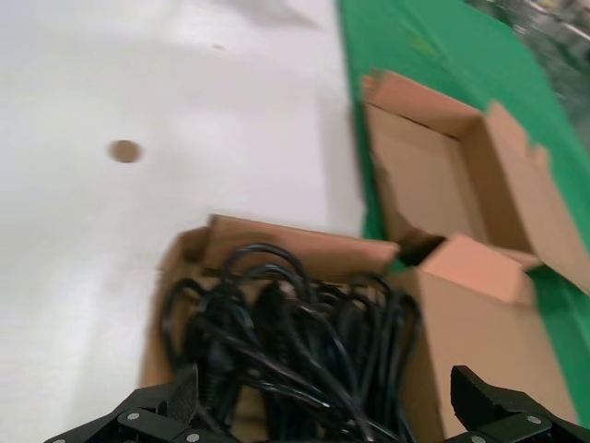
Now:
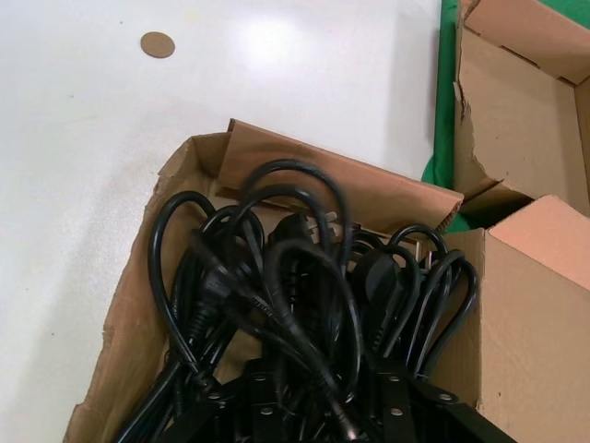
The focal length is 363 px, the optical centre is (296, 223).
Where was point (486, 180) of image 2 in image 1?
[411, 228]
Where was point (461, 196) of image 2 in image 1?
[396, 245]
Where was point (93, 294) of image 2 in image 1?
[108, 385]
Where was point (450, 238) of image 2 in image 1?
[393, 278]
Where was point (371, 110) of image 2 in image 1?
[311, 181]
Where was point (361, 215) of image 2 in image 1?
[322, 272]
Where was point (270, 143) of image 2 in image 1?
[246, 229]
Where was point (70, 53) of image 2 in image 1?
[50, 170]
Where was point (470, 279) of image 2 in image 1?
[414, 308]
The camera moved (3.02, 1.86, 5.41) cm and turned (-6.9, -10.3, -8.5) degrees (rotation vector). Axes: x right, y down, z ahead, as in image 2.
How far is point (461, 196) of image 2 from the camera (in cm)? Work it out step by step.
Same point in image 1: (396, 245)
Lens distortion: small
Corrected for the turn = (396, 245) rotated by (6.9, 10.3, 8.5) degrees = (469, 222)
Disparity in y = 222 − 196 = 26 px
Pixels from centre = 222 − 223 = -1 px
Depth = (focal length × move down − pixels from centre × move ahead) ÷ disparity = (363 × 1.86 − (-1) × 5.41) ÷ 26 = (675.18 − (-5.41)) ÷ 26 = 680.59 ÷ 26 = 26.2 cm
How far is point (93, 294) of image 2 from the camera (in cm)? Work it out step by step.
Same point in image 1: (108, 385)
Lens distortion: small
Corrected for the turn = (108, 385) rotated by (6.9, 10.3, 8.5) degrees = (174, 304)
Disparity in x = 174 − 93 = 81 px
Pixels from centre = 174 − 296 = -122 px
Depth = (focal length × move right − pixels from centre × move ahead) ÷ disparity = (363 × 3.02 − (-122) × 5.41) ÷ 81 = (1096.26 − (-660.02)) ÷ 81 = 1756.28 ÷ 81 = 21.7 cm
